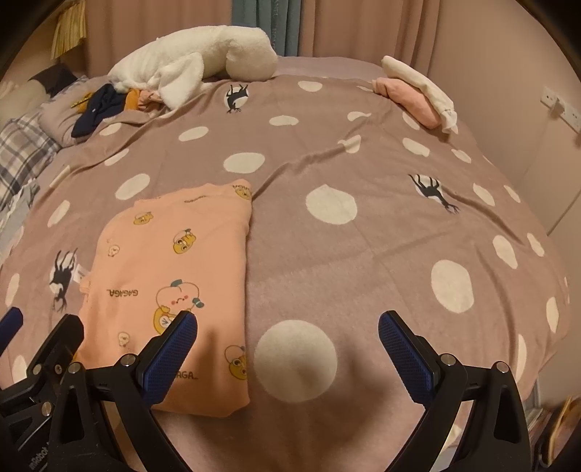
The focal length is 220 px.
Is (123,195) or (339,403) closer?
(339,403)

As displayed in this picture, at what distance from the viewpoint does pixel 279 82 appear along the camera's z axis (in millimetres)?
472

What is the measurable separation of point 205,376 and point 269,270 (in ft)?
0.359

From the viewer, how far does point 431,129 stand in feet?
1.609

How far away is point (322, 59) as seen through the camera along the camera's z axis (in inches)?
32.50

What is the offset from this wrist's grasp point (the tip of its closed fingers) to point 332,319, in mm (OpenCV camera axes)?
(34, 22, 51)

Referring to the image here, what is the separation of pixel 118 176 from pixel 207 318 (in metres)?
0.351

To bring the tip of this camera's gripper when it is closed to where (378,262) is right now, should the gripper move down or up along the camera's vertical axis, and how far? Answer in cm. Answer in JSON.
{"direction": "up", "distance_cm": 2.4}

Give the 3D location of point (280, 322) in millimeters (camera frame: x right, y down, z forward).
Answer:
(-8, 59, 176)

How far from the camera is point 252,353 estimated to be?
6.25 inches

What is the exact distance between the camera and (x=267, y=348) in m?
0.163

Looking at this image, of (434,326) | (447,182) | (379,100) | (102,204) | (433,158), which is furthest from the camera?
(379,100)

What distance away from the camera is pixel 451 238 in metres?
0.247

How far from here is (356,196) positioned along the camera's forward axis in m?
0.278

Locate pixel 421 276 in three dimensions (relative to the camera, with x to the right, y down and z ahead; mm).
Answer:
(141, 28, 210)

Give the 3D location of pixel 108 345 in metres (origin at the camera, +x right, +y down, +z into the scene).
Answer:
(-0.148, 0.078, 0.126)

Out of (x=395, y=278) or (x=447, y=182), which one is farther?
(x=447, y=182)

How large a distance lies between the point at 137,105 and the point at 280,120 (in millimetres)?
411

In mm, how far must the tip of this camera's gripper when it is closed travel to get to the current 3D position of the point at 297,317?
54

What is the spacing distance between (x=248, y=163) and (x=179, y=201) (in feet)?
0.461

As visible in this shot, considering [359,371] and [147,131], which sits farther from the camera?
[147,131]

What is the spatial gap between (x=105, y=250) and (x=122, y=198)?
152 mm

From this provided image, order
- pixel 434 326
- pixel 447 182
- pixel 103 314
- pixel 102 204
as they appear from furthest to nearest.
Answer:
pixel 447 182 > pixel 102 204 > pixel 434 326 > pixel 103 314

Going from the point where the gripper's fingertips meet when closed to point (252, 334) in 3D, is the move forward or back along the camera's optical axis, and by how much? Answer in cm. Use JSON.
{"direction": "forward", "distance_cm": 3.8}

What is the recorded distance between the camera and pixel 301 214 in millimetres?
254

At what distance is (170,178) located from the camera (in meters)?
0.291

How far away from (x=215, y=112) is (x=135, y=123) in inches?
8.39
